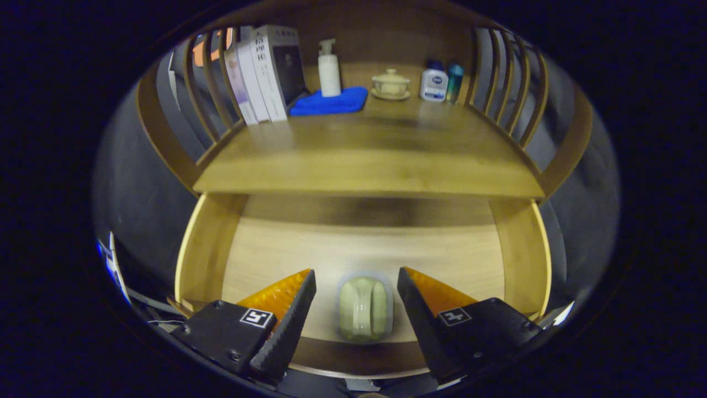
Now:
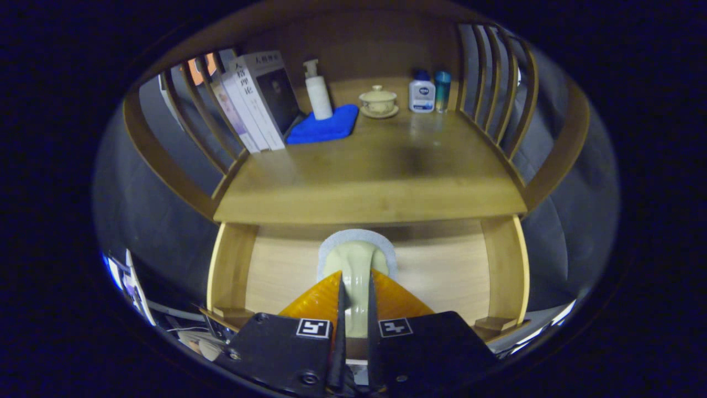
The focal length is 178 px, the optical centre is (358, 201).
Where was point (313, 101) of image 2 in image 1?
[323, 78]
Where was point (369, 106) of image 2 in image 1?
[381, 87]
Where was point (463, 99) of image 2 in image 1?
[473, 93]
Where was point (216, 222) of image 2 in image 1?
[196, 193]
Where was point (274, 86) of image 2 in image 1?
[286, 58]
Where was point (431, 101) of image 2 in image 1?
[442, 91]
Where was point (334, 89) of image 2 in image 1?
[346, 71]
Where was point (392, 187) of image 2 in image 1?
[411, 157]
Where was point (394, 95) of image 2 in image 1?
[407, 80]
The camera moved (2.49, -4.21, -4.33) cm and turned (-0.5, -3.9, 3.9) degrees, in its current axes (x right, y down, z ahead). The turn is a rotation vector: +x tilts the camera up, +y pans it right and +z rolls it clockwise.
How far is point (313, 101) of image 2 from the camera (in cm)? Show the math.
In image 1: (323, 78)
Lens distortion: too large to triangulate
Estimated depth: about 33.5 cm
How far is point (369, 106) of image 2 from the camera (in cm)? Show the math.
In image 1: (381, 87)
Lens distortion: too large to triangulate
Estimated depth: about 32.7 cm
